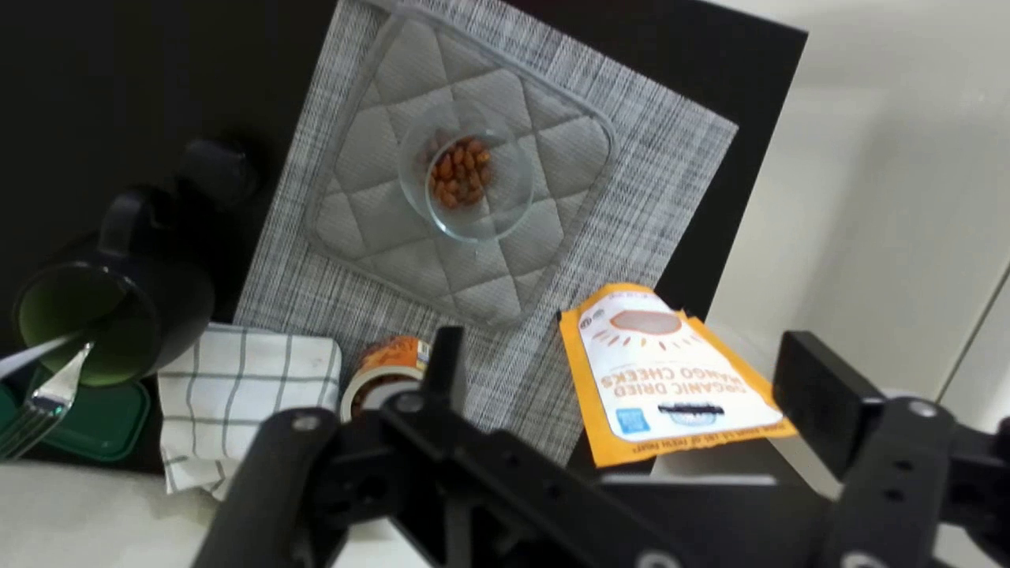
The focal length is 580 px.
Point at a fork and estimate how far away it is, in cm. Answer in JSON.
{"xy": [47, 405], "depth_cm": 36.3}
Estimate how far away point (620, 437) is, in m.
0.353
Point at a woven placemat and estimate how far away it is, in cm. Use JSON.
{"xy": [306, 297], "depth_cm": 49.5}
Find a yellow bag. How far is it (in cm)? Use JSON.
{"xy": [675, 397], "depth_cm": 38.2}
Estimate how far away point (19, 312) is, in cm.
37.0
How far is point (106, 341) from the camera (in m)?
0.384
